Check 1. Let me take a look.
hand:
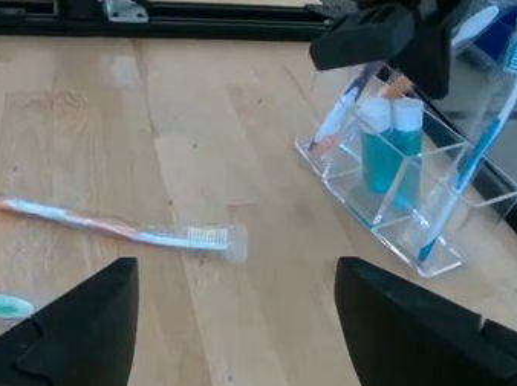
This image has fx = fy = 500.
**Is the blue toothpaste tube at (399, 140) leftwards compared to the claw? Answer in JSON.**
{"answer": false}

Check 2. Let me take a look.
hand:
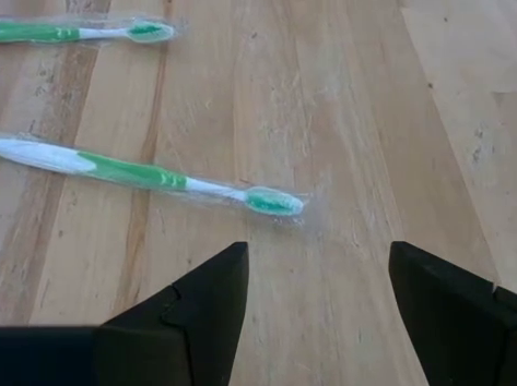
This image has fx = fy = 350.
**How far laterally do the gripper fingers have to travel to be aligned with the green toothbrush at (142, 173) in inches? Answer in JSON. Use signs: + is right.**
{"right_in": -3.5}

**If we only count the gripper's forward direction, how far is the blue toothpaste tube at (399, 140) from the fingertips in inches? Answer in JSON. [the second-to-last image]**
{"answer_in": 11.2}

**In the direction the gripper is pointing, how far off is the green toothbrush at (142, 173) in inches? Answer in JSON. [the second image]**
{"answer_in": 3.6}

